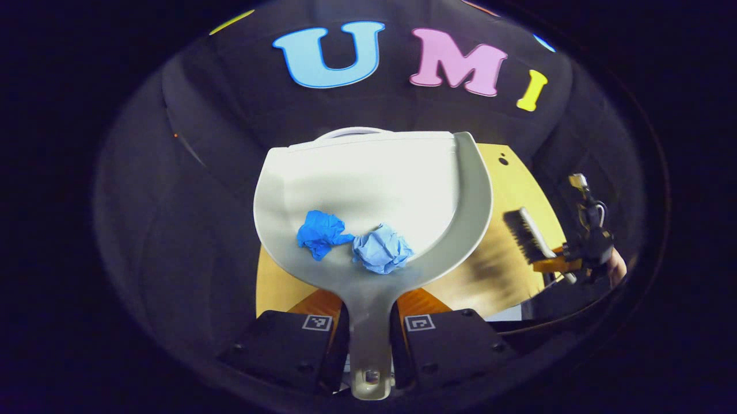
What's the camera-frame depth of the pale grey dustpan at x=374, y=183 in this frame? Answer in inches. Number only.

6.0

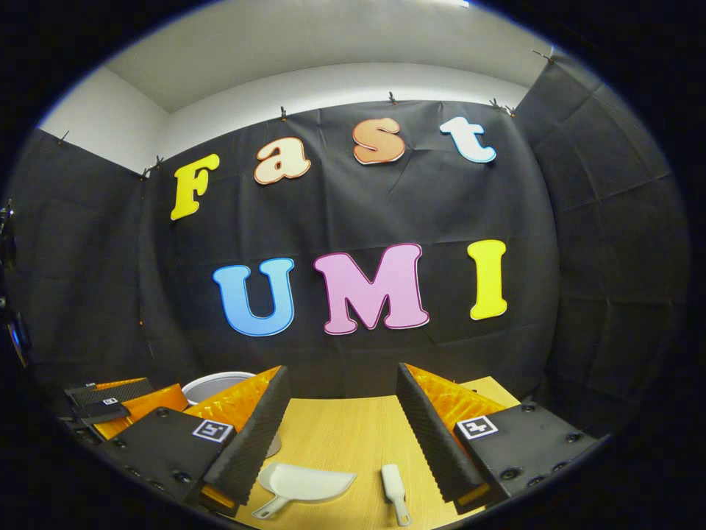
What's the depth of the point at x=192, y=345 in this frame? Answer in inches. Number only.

27.9

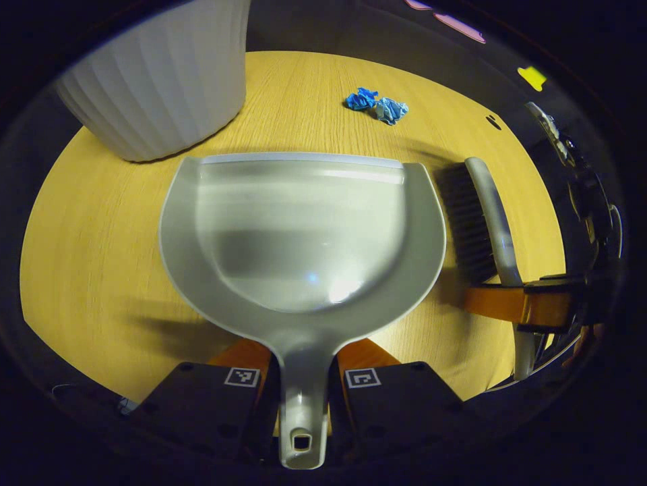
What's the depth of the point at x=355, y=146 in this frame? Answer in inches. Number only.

8.0

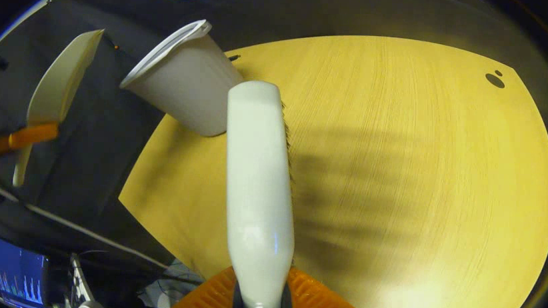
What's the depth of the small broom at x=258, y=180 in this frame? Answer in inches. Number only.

3.9

